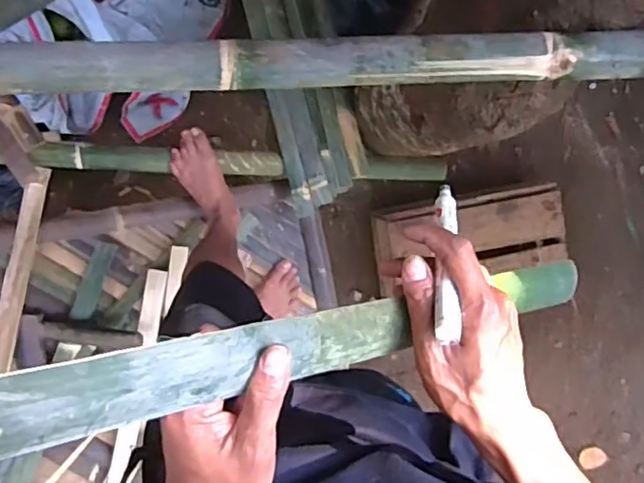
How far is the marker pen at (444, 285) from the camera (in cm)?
42.2
